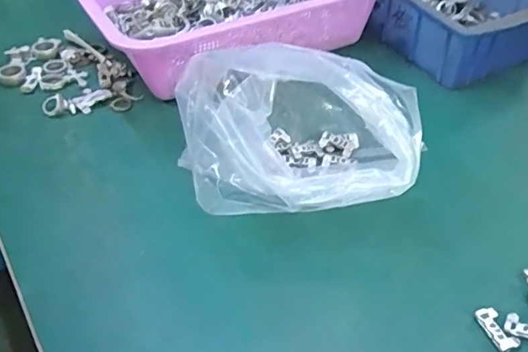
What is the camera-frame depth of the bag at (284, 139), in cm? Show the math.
Edge pixels: (182, 126), (421, 126)
Actual size across the line of sight ≈ 18.7 cm
Size in the image = 421 - 182 = 239 px
Focal length ≈ 510 px
Distance = focal length × actual size / size in the image = 510 × 18.7 / 239 = 39.9 cm
